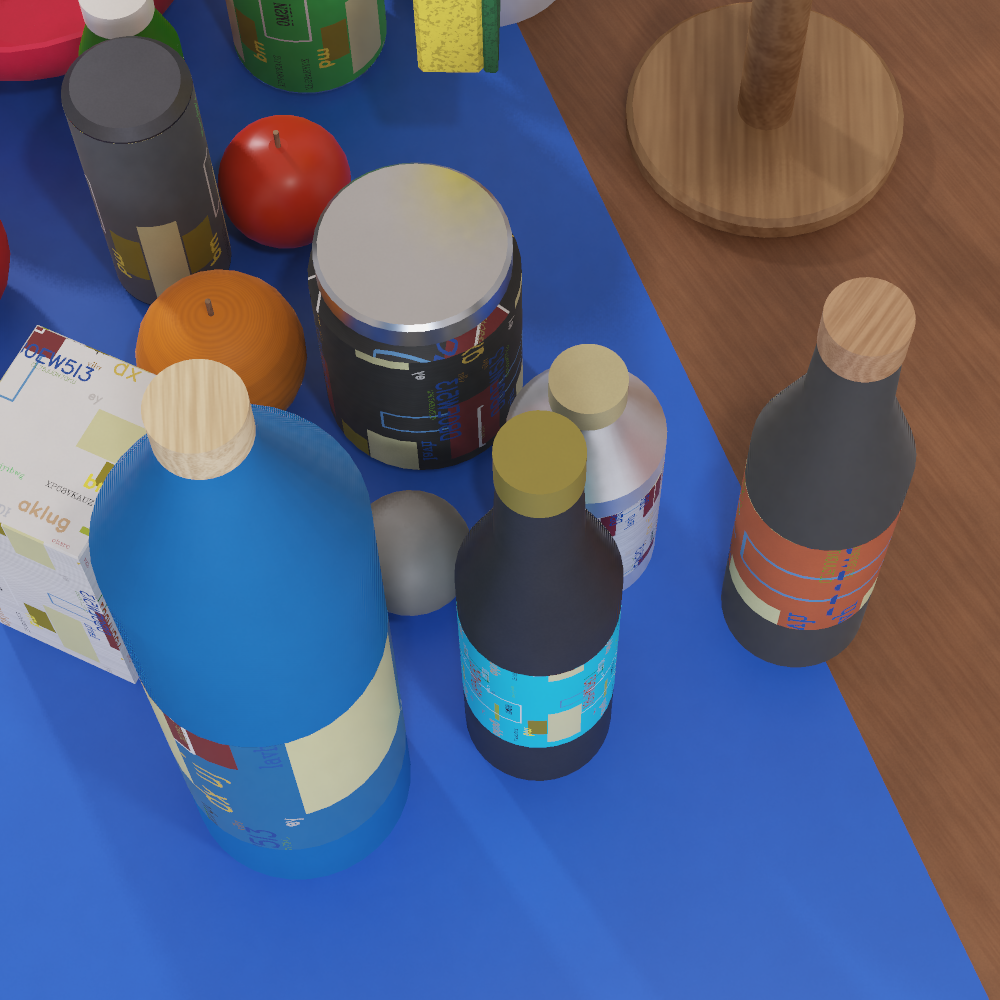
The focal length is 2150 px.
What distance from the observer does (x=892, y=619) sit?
2.956ft

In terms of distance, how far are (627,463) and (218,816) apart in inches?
8.02

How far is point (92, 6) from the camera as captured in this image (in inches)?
34.89

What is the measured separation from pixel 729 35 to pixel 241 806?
1.504 feet

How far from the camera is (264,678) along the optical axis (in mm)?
663

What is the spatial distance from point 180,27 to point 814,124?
12.19 inches

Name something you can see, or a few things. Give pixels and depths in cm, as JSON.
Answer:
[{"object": "ball", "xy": [417, 550], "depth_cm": 86.3}]

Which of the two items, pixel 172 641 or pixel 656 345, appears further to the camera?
pixel 656 345

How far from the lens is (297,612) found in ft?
2.110

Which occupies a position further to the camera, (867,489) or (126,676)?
(126,676)

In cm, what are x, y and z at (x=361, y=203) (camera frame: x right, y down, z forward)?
(-5.5, -11.8, 85.5)

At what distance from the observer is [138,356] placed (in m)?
0.908

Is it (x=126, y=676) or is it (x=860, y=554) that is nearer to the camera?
(x=860, y=554)

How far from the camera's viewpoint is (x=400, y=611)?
0.878 metres

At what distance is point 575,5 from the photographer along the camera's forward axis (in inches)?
41.21

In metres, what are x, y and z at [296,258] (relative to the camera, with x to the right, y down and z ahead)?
(-0.093, -0.111, 0.984)

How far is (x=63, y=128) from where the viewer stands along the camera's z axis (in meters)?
1.018

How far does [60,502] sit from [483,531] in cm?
16.6
